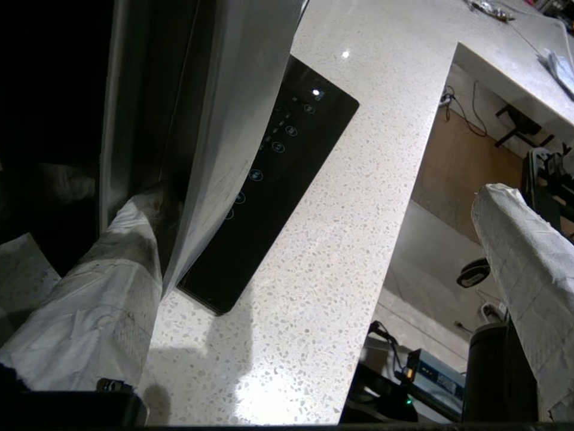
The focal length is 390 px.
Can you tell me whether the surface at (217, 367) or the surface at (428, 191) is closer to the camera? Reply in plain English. Of the surface at (217, 367) and the surface at (428, 191), the camera is closer to the surface at (217, 367).
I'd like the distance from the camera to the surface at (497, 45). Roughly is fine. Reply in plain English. The range from the camera to the surface at (497, 45) is 76cm.
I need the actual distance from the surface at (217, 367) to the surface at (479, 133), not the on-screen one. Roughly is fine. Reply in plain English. The distance of the surface at (217, 367) from the surface at (479, 133) is about 238cm.
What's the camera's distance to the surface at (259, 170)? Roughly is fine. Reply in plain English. The depth at the surface at (259, 170) is 34cm.
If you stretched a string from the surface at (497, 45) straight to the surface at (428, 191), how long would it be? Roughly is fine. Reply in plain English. Going straight from the surface at (497, 45) to the surface at (428, 191) covers 106cm.
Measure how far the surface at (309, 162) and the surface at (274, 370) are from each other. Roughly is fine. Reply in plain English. The direct distance between the surface at (309, 162) and the surface at (274, 370) works out to 20cm.
